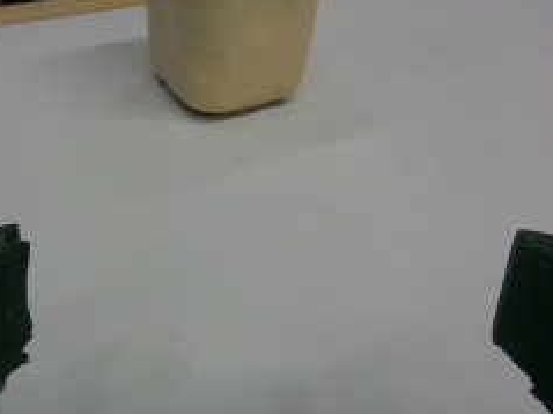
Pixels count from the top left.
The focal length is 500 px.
**How far does the spot at (419, 253) lie from the point of view of this shot (cm)?**
approx. 24.7cm

**distance from the spot at (98, 190) to the spot at (269, 3) (cm)?**
approx. 13.4cm

**What's the camera depth reading for the spot at (269, 3) (cm)?**
approx. 27.3cm

